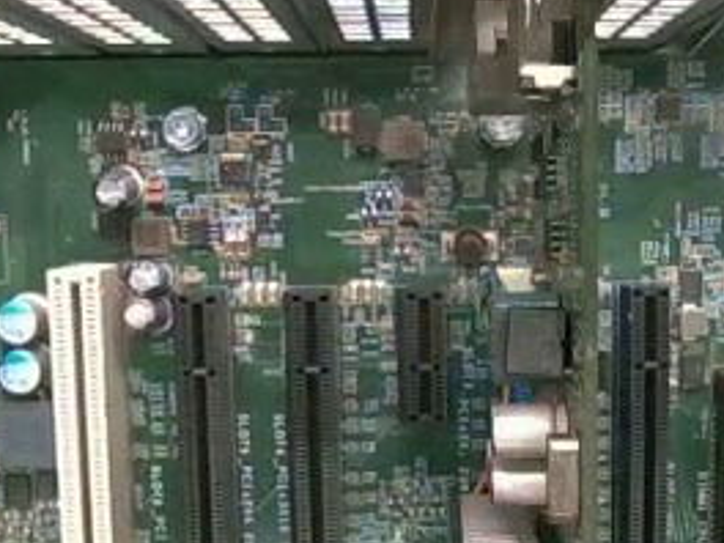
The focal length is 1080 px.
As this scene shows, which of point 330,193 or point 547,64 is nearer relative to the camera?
point 547,64

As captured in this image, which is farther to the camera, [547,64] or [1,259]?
[1,259]

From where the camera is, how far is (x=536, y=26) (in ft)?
0.41

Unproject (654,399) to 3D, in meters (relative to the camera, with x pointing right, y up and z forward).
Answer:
(0.055, -0.024, 0.198)

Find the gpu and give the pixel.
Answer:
(519, 470)

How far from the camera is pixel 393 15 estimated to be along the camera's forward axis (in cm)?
16.3

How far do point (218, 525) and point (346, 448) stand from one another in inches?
1.14

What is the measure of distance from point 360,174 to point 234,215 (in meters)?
0.03

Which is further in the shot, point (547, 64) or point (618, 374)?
point (618, 374)

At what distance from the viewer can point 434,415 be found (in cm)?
19.8

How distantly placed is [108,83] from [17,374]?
0.06 meters

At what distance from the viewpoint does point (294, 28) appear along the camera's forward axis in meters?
0.18

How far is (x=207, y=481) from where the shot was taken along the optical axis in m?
0.21

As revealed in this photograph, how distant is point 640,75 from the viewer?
20.0 cm

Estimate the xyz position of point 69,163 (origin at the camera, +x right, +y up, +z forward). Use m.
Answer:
(-0.054, 0.020, 0.207)

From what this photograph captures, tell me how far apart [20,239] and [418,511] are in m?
0.09

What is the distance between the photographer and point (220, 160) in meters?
0.20

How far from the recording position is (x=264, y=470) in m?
0.21
